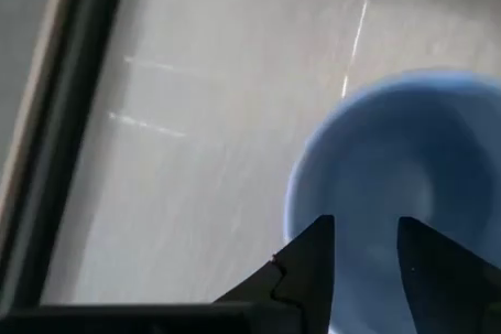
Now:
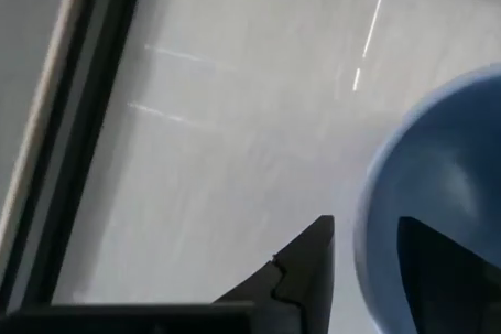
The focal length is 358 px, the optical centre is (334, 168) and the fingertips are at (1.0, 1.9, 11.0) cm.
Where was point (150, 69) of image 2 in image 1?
[129, 81]
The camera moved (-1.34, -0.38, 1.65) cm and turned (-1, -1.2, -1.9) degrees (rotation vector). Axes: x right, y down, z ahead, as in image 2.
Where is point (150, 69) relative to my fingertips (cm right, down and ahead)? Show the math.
In image 1: (129, 81)
Lens distortion: small
With the camera's turn undone = (129, 81) rotated by (1, 1.2, 1.9) degrees = (141, 69)
Disparity in x = 141 − 150 = -9 px, too small to triangulate
Estimated depth ≈ 21.2 cm
Right of the camera = (x − centre x) × depth ÷ focal length = (150 − 334) × 21.2 ÷ 358 = -10.9 cm
Down from the camera = (y − centre y) × depth ÷ focal length = (69 − 168) × 21.2 ÷ 358 = -5.9 cm
Offset = (right, down, depth) − fingertips = (-10.9, -5.9, 21.2) − (1.0, 1.9, 11.0) = (-11.9, -7.8, 10.2) cm
If I closed now, would that point be between the fingertips? no
